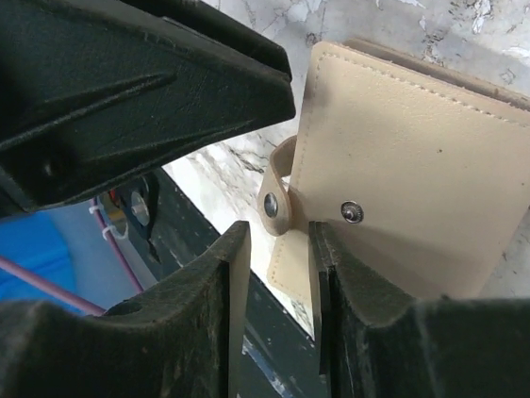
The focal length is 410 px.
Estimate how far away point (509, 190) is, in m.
0.11
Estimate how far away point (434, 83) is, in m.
0.11
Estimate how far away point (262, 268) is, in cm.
24.3
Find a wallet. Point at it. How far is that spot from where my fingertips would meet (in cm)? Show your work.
Where the fingertips would meet: at (280, 229), depth ≈ 14.9 cm
Wallet: at (420, 155), depth ≈ 11.9 cm
Forward = object depth - fingertip depth = 11.9 - 14.9 = -3.0 cm
Right of the fingertips ≈ 4.2 cm
Down from the fingertips ≈ -2.5 cm
Total distance = √(forward² + right² + down²) = √((-3.0)² + 4.2² + (-2.5)²) = 5.7 cm
